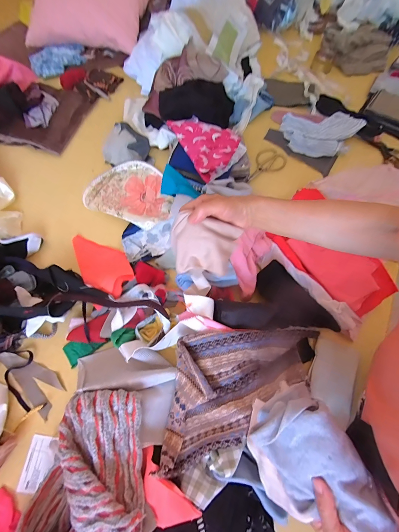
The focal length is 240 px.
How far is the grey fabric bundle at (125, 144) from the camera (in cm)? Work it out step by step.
Edge pixels: (102, 148), (150, 148)
True span ≈ 15.3 cm
Apparent span = 150 - 102 = 48 px
Distance = focal length * true span / apparent span = 240 * 15.3 / 48 = 76.5 cm
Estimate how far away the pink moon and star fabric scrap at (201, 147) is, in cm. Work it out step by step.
Edge pixels: (169, 120), (209, 182)
True span ≈ 21.1 cm
Apparent span = sqrt((209 - 169)^2 + (182 - 120)^2) = 74 px
Distance = focal length * true span / apparent span = 240 * 21.1 / 74 = 68.4 cm
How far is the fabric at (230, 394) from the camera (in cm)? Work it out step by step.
Edge pixels: (159, 474), (318, 332)
True span ≈ 44.1 cm
Apparent span = sqrt((318 - 159)^2 + (474 - 332)^2) = 213 px
Distance = focal length * true span / apparent span = 240 * 44.1 / 213 = 49.7 cm
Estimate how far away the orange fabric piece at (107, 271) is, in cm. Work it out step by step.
Edge pixels: (72, 247), (134, 277)
True span ≈ 17.6 cm
Apparent span = sqrt((134 - 72)^2 + (277 - 247)^2) = 69 px
Distance = focal length * true span / apparent span = 240 * 17.6 / 69 = 61.2 cm
